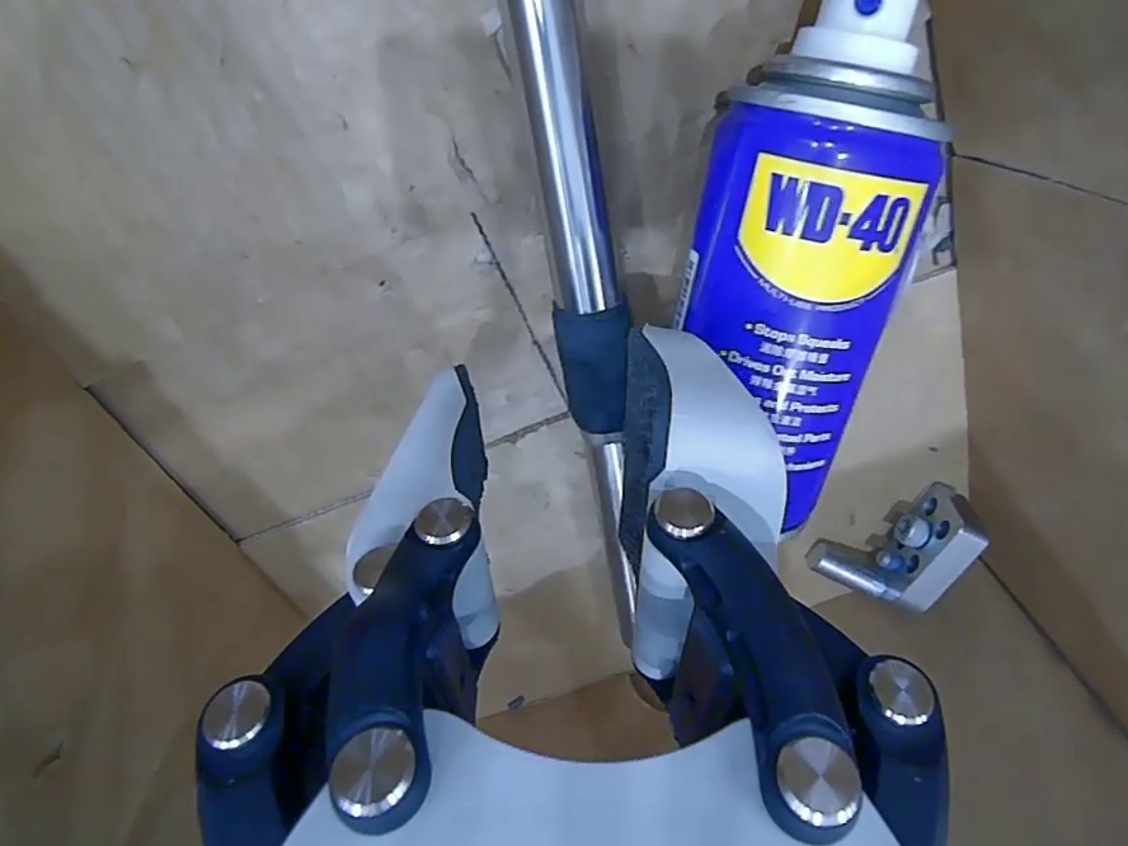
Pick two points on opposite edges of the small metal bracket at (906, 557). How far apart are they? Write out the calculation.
True span ≈ 4.6 cm
Endpoints: (848, 586), (979, 522)
Span in pixels = √((979 - 848)² + (586 - 522)²) = 146 px
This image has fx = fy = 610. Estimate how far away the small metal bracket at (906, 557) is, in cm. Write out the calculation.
Distance from the camera = focal length × true span / span in pixels = 610 × 4.6 / 146 = 19.2 cm
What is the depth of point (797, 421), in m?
0.125
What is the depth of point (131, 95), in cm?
12.4
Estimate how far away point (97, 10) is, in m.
0.116
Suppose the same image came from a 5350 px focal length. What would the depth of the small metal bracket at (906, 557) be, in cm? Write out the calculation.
Distance from the camera = focal length × true span / span in pixels = 5350 × 4.6 / 146 = 168.6 cm
